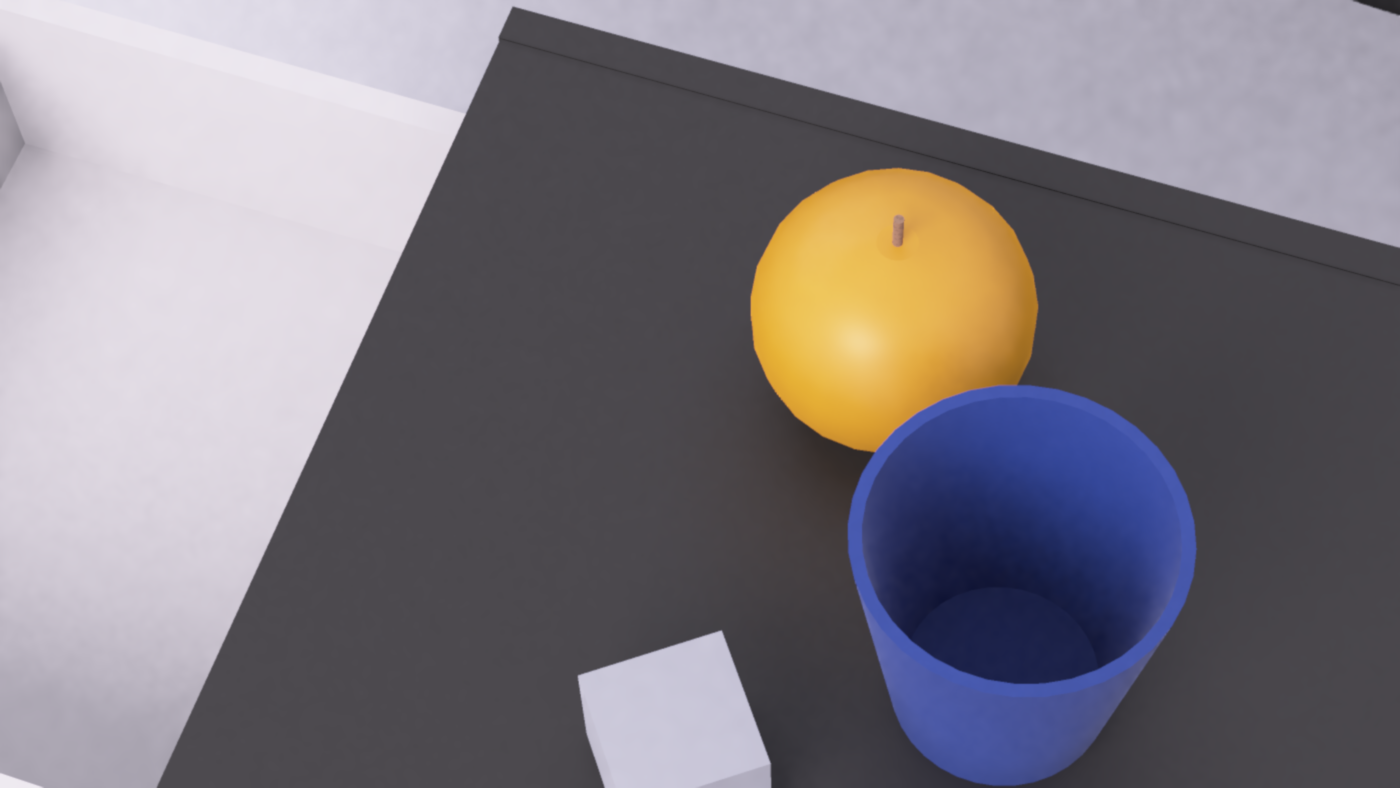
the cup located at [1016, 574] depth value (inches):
29
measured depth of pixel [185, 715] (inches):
33
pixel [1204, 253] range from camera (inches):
31
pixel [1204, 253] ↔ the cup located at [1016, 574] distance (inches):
4
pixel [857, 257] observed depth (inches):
28
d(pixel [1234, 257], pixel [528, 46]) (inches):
8
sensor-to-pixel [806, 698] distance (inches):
29
